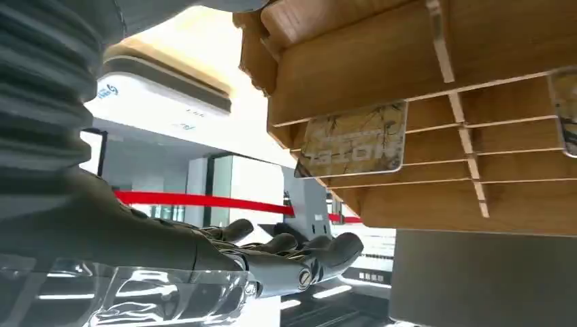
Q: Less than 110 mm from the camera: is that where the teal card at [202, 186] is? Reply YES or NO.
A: No teal card in view, so I can't say.
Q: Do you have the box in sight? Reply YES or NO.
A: YES
